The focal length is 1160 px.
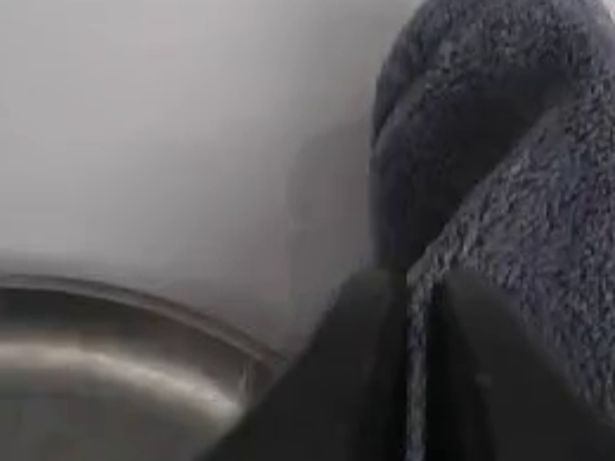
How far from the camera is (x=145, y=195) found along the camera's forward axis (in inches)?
13.33

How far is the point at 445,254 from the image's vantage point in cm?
23.8

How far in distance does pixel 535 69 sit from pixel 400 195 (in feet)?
0.155

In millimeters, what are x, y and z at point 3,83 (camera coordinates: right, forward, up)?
(-89, 348, 43)

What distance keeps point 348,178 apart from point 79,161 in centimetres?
7.7

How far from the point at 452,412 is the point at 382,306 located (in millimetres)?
11

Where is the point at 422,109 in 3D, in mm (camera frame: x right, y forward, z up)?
(28, 282, 29)

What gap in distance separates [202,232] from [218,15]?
0.230 ft

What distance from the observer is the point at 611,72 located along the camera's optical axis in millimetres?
245

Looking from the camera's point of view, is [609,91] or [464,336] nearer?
[464,336]

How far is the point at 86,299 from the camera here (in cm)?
31.4

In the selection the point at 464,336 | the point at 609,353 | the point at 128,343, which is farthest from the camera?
the point at 128,343

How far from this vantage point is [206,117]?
347mm

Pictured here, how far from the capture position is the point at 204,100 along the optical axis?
0.348 meters

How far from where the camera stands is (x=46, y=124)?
0.344 m

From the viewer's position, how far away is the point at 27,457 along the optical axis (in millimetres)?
310

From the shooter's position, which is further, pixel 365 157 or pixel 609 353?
pixel 365 157

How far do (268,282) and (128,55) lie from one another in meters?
0.082

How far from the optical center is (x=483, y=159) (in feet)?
0.886

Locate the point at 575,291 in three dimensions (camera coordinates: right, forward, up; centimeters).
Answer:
(5.3, 23.0, -1.2)

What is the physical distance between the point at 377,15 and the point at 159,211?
9.1 centimetres

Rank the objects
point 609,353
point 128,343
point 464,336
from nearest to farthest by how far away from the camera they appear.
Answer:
point 464,336, point 609,353, point 128,343

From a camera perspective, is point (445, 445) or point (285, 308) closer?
point (445, 445)
